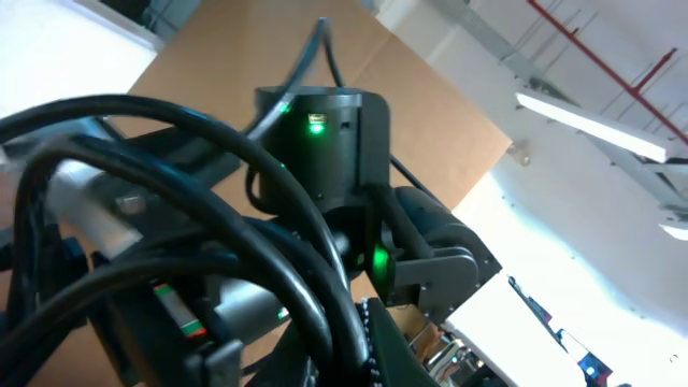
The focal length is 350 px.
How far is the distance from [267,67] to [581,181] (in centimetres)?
348.3

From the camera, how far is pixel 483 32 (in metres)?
3.049

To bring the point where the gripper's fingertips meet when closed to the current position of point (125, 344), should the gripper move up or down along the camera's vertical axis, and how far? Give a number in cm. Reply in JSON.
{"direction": "down", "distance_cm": 1.9}

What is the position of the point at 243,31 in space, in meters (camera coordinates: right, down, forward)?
(-0.247, -0.389, 0.834)

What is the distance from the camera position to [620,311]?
340.4 cm

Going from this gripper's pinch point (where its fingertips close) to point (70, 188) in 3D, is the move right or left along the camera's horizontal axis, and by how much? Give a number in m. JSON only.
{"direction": "left", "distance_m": 0.074}

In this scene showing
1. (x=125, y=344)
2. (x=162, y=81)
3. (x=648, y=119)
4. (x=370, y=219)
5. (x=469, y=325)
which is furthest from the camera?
(x=648, y=119)

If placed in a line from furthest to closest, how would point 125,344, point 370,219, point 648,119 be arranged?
point 648,119, point 370,219, point 125,344

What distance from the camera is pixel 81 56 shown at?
0.679 metres

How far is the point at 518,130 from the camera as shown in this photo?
331.8cm

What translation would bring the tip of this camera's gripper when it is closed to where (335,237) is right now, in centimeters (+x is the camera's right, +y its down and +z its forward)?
(-0.5, -0.9, 10.5)

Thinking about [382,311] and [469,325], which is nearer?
[382,311]

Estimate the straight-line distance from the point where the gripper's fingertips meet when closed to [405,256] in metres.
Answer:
0.100

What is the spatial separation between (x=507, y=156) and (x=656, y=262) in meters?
1.768

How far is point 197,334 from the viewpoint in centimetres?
12.3

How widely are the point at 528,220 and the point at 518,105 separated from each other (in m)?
1.110

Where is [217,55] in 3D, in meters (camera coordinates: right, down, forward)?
(-0.312, -0.335, 0.842)

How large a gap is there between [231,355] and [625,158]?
397.4 centimetres

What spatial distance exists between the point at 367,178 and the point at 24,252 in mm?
139

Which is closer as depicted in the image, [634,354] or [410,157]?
[410,157]

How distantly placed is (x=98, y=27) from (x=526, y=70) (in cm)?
324.7

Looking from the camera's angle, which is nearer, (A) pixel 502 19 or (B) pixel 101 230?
(B) pixel 101 230

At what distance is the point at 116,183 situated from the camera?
0.323 feet

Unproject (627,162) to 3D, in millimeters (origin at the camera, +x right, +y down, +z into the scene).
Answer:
(2557, -282, 3148)

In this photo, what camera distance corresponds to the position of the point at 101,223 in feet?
0.324

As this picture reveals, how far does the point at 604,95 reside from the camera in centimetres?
277.4

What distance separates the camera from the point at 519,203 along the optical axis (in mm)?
3390
